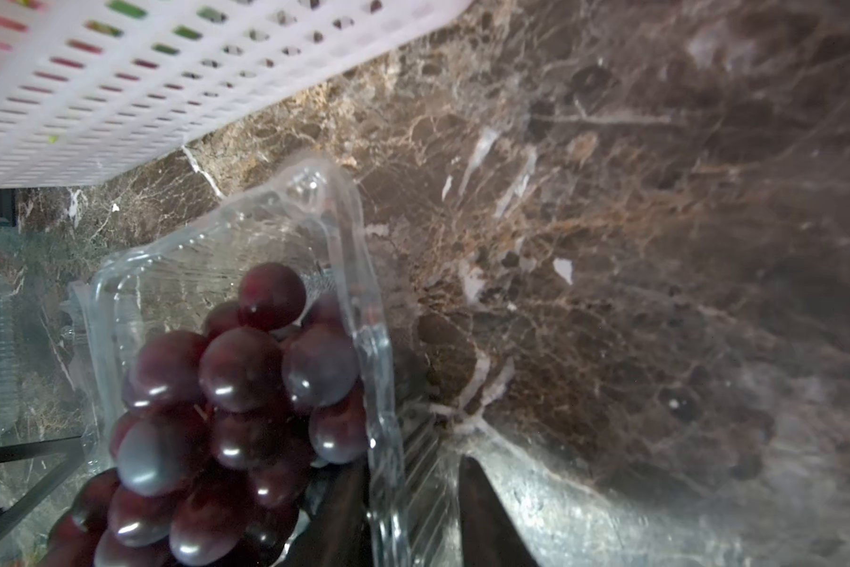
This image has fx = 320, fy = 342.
[INFO] TCP lateral offset to the white basket at x=88, y=85: 10.3 centimetres left
[INFO] axial distance tip to the white basket at x=88, y=85: 5.5 centimetres
[INFO] Up or down in image to aim the jaws at the white basket at x=88, y=85: up
